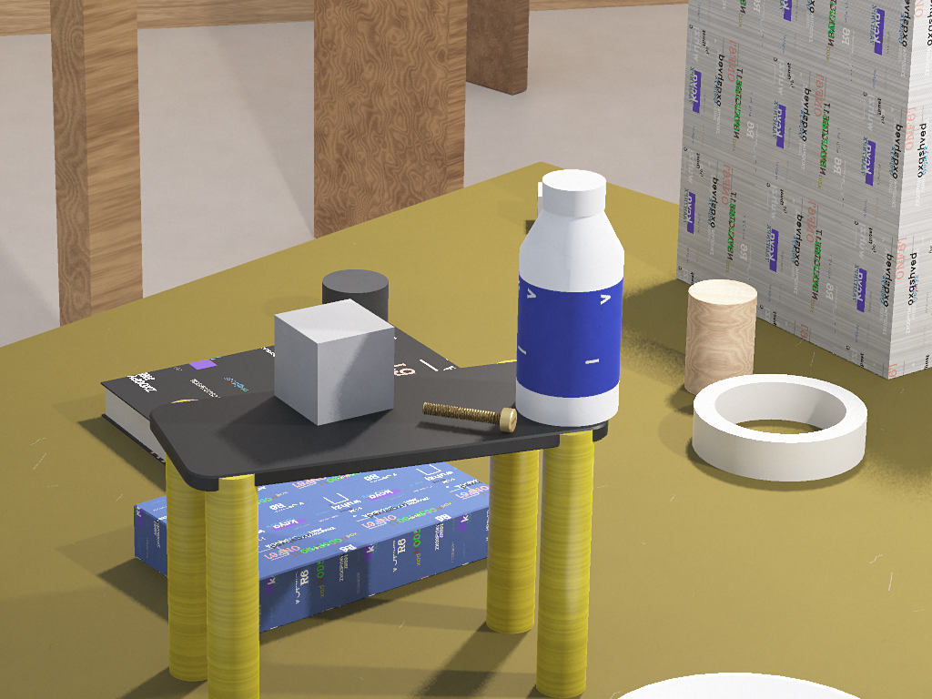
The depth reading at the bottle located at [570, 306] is 5.1 feet.
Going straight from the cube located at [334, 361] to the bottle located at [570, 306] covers 0.4 feet.
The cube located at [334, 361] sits 5.1 feet from the camera.
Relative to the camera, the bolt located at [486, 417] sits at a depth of 5.1 feet.
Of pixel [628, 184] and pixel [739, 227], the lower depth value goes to pixel [739, 227].
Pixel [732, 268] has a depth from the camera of 6.9 feet.
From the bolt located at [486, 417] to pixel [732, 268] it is 1.9 feet.
